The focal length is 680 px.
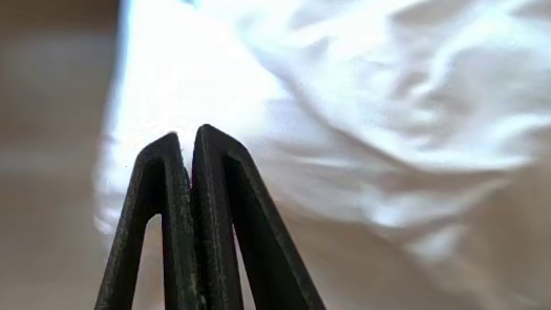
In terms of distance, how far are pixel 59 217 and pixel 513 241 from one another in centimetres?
80.5

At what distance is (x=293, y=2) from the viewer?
0.549 m

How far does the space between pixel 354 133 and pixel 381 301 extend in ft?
0.645

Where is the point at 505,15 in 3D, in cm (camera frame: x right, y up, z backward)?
(15.3, 9.5, -52.3)

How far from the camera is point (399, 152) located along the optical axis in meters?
0.511

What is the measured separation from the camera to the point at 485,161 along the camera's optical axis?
508mm

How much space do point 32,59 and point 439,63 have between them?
1133 mm

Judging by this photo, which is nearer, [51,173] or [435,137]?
[435,137]

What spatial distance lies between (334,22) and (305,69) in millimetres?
40

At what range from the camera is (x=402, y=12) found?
1.731 feet

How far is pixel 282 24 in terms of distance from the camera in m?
0.554

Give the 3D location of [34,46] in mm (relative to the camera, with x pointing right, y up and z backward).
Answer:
(-535, 243, -1475)

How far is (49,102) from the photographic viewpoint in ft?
4.443

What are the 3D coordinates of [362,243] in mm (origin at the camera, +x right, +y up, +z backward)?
(69, -74, -604)

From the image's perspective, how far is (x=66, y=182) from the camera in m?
1.214

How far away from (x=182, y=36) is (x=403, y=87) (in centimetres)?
19.8

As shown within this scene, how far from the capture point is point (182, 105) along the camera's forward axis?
0.574m

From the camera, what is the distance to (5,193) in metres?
1.165

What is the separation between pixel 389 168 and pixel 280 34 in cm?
13.3
